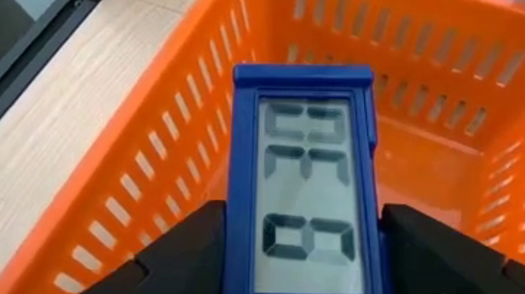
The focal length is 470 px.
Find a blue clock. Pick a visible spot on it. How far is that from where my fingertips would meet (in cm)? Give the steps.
Where the fingertips would meet: at (302, 215), depth ≈ 10.9 cm
Blue clock: at (306, 275), depth ≈ 8.9 cm
Ahead = object depth - fingertip depth = 8.9 - 10.9 = -2.0 cm
Right of the fingertips ≈ -0.1 cm
Down from the fingertips ≈ 0.8 cm
Total distance = sqrt(ahead^2 + right^2 + down^2) = sqrt((-2.0)^2 + (-0.1)^2 + 0.8^2) = 2.2 cm
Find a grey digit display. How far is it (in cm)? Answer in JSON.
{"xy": [306, 228], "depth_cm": 9.4}
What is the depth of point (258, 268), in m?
0.090
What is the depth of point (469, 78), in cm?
14.9
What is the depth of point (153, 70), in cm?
12.2
